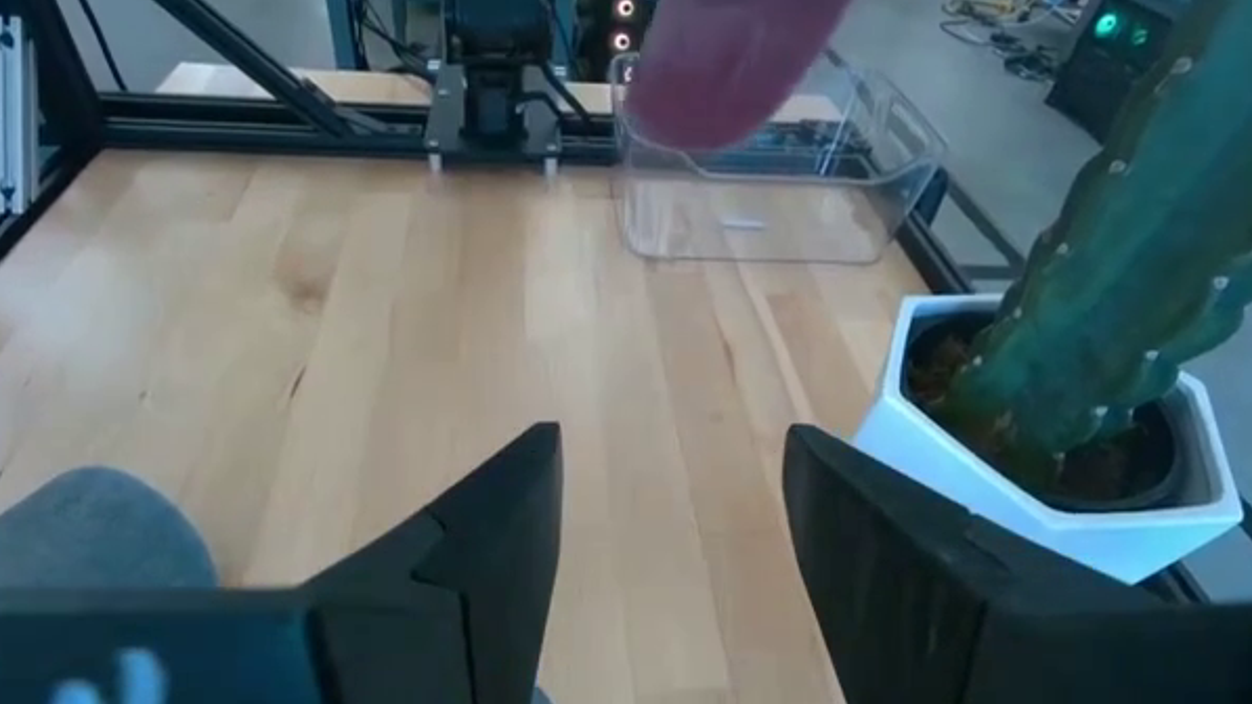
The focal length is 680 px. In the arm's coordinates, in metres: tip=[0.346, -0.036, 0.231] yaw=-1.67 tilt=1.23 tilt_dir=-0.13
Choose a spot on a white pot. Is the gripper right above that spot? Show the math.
White pot: pixel (1125, 545)
Spot straight below the gripper: below the picture
Offset right in the picture ~ 0.191 m
Offset up in the picture ~ 0.074 m
Picture right, in the arm's axes = (cos(yaw), sin(yaw)) = (cos(-1.67), sin(-1.67)) = (-0.099, -0.995)
Picture up, in the arm's axes = (-sin(yaw), cos(yaw)) = (0.995, -0.099)
Move = offset right * picture right + offset up * picture up = 0.191 * (-0.099, -0.995) + 0.074 * (0.995, -0.099) = (0.055, -0.197) m
Goal = tip + move = (0.346, -0.036) + (0.055, -0.197) = (0.401, -0.233) m
Distance to move = sqrt(0.055**2 + (-0.197)**2) = 0.205 m
Lined up (within 0.02 m)? 0.205 >= 0.02, so no
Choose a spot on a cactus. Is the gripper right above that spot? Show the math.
Cactus: pixel (1154, 256)
Spot straight below the gripper: below the picture
Offset right in the picture ~ 0.167 m
Offset up in the picture ~ 0.117 m
Picture right, in the arm's axes = (cos(yaw), sin(yaw)) = (cos(-1.67), sin(-1.67)) = (-0.099, -0.995)
Picture up, in the arm's axes = (-sin(yaw), cos(yaw)) = (0.995, -0.099)
Move = offset right * picture right + offset up * picture up = 0.167 * (-0.099, -0.995) + 0.117 * (0.995, -0.099) = (0.100, -0.178) m
Goal = tip + move = (0.346, -0.036) + (0.100, -0.178) = (0.446, -0.214) m
Distance to move = sqrt(0.100**2 + (-0.178)**2) = 0.204 m
Lined up (within 0.02 m)? 0.204 >= 0.02, so no
